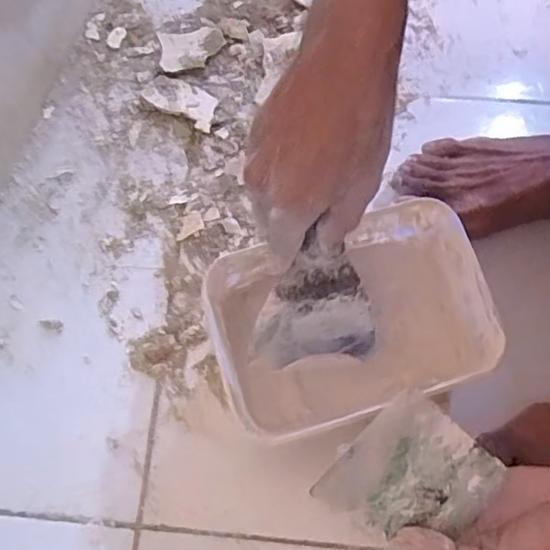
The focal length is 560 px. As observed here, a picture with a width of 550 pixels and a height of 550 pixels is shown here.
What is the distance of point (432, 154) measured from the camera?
493 mm

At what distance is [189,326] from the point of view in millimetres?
474

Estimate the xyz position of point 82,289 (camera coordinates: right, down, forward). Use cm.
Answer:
(-16.9, 1.3, 49.0)

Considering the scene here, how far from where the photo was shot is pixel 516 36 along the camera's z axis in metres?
0.553

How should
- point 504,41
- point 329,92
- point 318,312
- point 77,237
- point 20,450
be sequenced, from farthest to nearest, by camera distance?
point 504,41 > point 77,237 > point 20,450 > point 318,312 > point 329,92

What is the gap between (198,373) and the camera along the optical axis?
0.461 meters

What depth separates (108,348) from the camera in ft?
1.548

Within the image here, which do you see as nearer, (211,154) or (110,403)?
(110,403)

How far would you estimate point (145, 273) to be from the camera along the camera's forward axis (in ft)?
1.611

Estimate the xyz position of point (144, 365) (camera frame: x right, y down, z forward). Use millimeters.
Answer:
(-108, 75, 464)

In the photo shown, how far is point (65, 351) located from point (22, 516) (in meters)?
0.130

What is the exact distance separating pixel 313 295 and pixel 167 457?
183 millimetres

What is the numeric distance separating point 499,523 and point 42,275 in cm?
40.4

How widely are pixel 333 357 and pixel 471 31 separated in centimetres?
37.6

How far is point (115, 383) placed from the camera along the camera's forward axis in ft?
1.515

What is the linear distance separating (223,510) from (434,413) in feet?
0.679

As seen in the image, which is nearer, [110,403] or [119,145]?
[110,403]

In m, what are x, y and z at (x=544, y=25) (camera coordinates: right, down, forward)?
(0.265, -0.245, 0.549)

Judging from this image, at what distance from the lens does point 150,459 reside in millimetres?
443

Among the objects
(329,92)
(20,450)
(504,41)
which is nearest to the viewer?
(329,92)

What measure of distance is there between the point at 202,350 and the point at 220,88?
258 mm

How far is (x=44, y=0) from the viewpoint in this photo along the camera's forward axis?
0.525m
